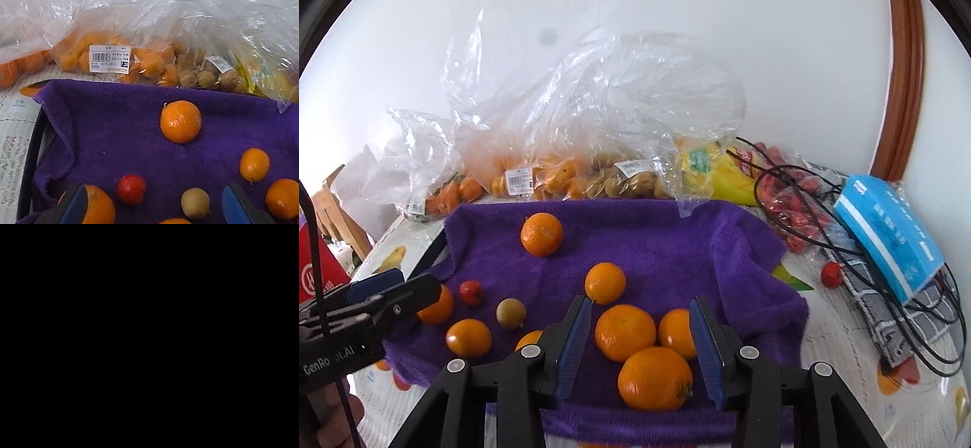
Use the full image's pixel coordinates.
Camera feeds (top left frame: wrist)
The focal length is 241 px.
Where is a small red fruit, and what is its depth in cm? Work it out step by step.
Location: (132, 188)
Opposite edges: (127, 204), (134, 174)
Apparent size = √((134 - 127)² + (204 - 174)²) = 31 px
Physical size ≈ 2.4 cm
Depth = focal length · physical size / apparent size = 241 · 2.4 / 31 = 18.7 cm
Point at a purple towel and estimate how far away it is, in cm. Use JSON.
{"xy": [119, 134], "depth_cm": 24.3}
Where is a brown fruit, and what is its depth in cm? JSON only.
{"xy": [195, 202], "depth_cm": 18.3}
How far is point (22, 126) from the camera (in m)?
0.224
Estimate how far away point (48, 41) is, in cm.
17.6
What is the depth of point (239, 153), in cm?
25.9
